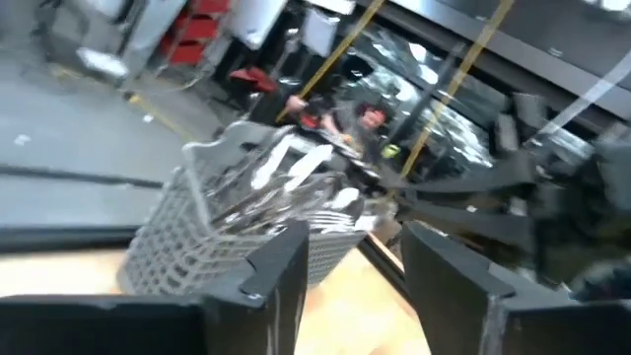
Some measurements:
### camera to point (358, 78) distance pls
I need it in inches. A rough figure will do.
Looking through the camera, point (358, 78) is about 150 in away.

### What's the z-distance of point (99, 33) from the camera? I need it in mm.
Point (99, 33) lies at roughly 3196 mm from the camera.

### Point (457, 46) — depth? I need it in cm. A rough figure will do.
Measured from the camera, point (457, 46) is 334 cm away.

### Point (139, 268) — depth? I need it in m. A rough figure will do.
The camera is separated from point (139, 268) by 0.31 m.

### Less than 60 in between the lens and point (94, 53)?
no

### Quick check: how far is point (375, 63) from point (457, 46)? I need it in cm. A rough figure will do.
Point (375, 63) and point (457, 46) are 90 cm apart.

